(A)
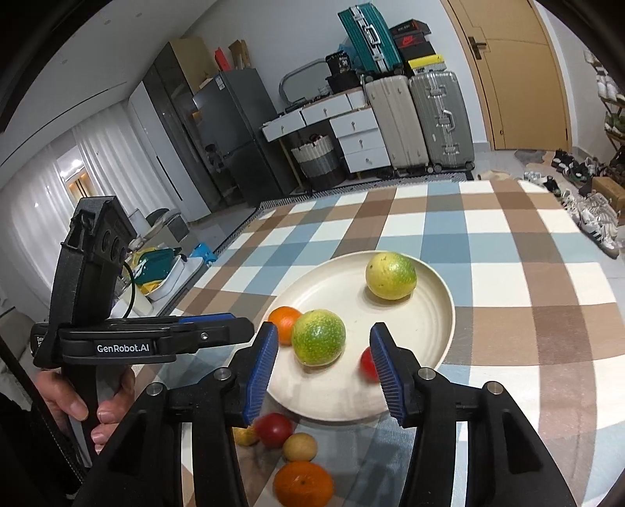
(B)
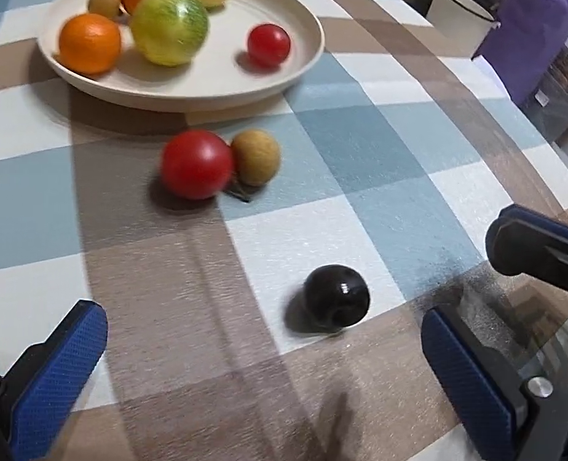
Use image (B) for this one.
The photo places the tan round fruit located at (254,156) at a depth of 16.7 centimetres.
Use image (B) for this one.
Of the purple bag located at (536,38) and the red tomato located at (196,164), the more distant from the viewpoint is the purple bag.
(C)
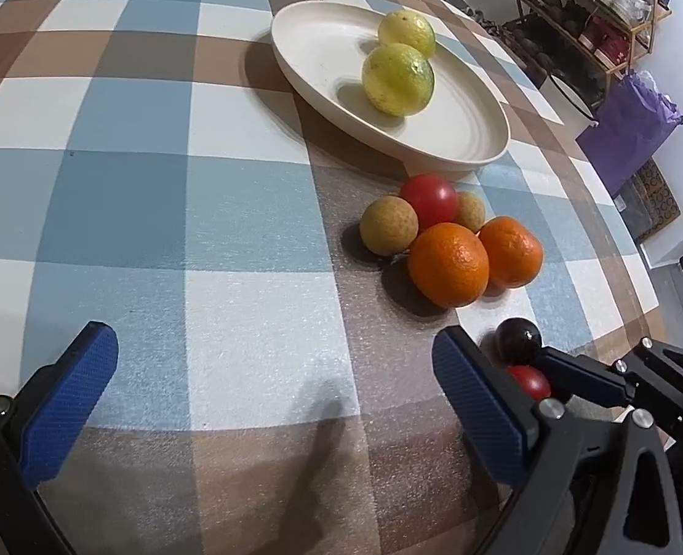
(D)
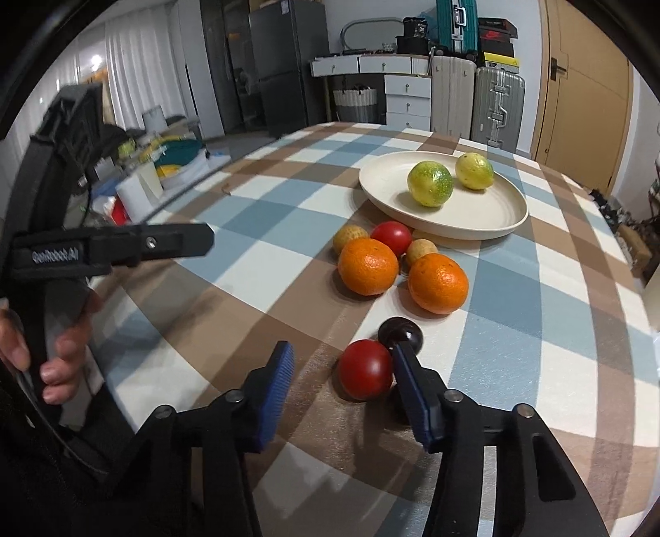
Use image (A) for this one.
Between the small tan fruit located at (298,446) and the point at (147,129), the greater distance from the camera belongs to the point at (147,129).
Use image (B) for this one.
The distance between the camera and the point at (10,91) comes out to 17.9 centimetres.
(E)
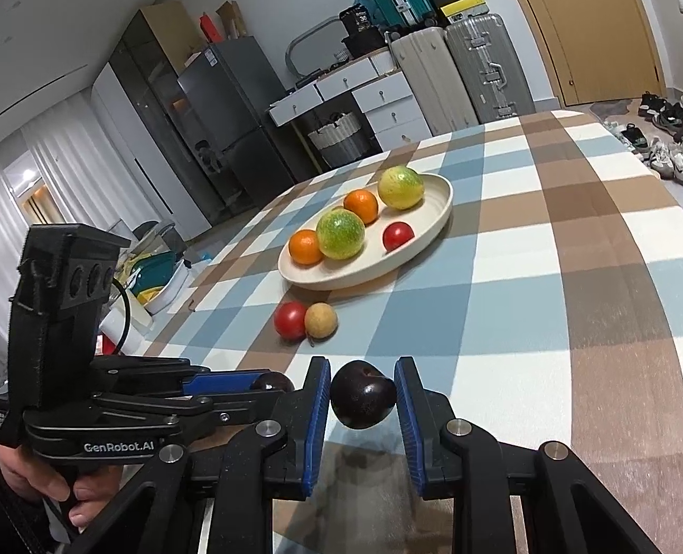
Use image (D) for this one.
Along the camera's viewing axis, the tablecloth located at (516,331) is 15.1 centimetres out.
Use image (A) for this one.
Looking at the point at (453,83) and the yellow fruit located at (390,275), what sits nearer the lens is the yellow fruit located at (390,275).
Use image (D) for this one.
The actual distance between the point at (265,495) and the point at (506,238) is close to 29.1 centimetres.
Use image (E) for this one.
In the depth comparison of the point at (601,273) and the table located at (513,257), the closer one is the point at (601,273).
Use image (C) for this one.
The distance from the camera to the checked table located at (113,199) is 14.4 centimetres.
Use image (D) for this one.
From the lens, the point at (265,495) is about 9.6 centimetres away.
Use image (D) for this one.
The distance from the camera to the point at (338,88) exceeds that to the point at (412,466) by 169.7 centimetres.
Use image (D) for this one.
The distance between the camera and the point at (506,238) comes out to 21.9 centimetres.
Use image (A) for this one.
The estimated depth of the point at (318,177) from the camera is 195.7 centimetres.
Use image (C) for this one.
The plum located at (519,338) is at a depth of 17.5 centimetres.
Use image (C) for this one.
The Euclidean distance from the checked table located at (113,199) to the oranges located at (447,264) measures 15.1 centimetres.
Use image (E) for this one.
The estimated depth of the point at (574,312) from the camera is 15.4 centimetres.
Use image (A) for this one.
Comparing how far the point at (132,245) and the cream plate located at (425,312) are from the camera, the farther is the point at (132,245).
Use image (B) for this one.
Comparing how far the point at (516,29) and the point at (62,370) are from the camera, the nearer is the point at (62,370).
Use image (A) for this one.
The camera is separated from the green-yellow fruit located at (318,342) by 18.9 centimetres.
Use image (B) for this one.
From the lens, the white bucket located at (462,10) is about 99.4 centimetres away.
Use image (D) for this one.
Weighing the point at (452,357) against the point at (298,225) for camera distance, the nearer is the point at (452,357).
